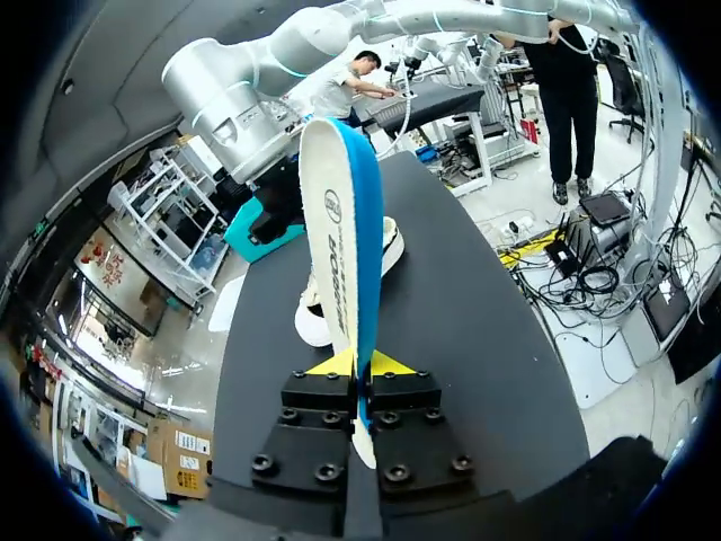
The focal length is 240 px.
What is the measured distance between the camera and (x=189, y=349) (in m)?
2.250

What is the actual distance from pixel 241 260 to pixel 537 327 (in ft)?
10.352

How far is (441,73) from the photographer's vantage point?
8.316 ft

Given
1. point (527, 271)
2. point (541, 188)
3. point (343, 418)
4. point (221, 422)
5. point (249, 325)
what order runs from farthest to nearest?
point (541, 188) → point (527, 271) → point (249, 325) → point (221, 422) → point (343, 418)

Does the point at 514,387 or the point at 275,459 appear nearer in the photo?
the point at 275,459

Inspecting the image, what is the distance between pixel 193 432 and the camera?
4.387ft

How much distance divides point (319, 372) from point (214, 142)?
0.298 m

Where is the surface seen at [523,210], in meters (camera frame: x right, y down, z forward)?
(1.065, -0.362, 1.290)

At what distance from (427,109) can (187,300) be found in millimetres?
3581

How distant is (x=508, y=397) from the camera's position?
219 millimetres

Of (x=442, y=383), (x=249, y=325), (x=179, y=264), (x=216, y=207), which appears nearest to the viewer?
(x=442, y=383)

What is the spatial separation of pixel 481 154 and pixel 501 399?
1.702m

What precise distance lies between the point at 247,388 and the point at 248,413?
0.204ft

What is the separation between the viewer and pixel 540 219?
1179 millimetres

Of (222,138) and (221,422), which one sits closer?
(222,138)

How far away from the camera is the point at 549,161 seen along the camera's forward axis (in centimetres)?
142.7

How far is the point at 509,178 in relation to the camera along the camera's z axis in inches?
60.20

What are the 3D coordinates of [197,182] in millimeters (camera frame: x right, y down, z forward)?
(-2543, -1277, 2868)

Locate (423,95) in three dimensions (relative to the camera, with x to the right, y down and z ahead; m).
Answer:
(0.434, -1.220, 1.357)

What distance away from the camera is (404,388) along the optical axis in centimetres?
7.7

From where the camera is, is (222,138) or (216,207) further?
(216,207)

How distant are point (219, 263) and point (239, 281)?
221.0cm

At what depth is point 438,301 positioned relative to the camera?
1.190 feet
